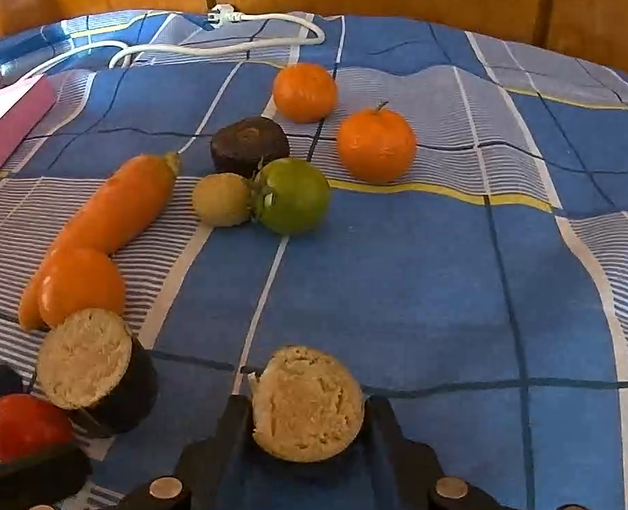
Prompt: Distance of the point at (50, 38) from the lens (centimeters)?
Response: ~43 centimeters.

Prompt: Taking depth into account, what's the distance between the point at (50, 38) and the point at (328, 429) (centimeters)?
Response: ~59 centimeters.

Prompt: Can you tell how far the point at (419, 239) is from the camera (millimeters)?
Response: ~172 millimeters.

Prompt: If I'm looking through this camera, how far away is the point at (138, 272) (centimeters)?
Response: ~16 centimeters.

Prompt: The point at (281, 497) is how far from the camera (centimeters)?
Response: ~10 centimeters.

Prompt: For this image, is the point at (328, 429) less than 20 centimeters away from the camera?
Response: Yes.

